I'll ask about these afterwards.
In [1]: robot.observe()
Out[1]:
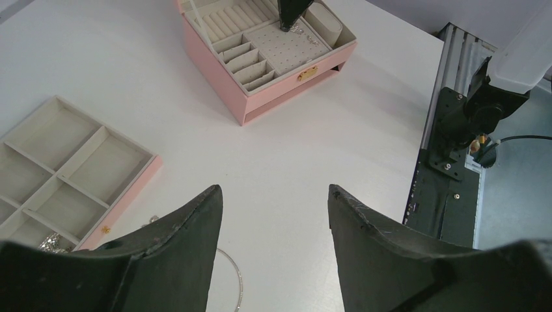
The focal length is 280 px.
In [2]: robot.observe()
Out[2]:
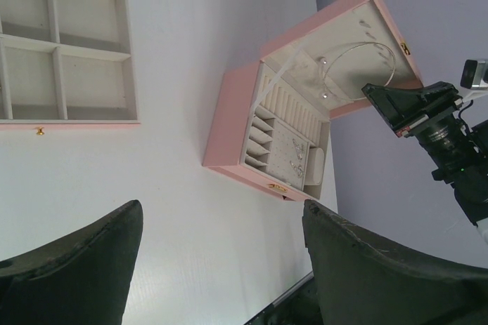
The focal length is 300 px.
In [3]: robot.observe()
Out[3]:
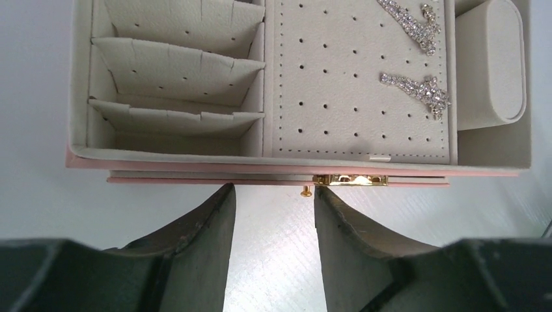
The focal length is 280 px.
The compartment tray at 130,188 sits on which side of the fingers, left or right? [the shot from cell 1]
Left
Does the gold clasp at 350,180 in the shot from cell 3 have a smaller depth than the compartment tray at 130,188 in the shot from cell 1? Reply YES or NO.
YES
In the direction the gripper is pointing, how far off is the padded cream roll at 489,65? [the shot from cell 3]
2.0 in
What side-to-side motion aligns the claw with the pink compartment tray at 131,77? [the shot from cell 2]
Left by 4.5 in
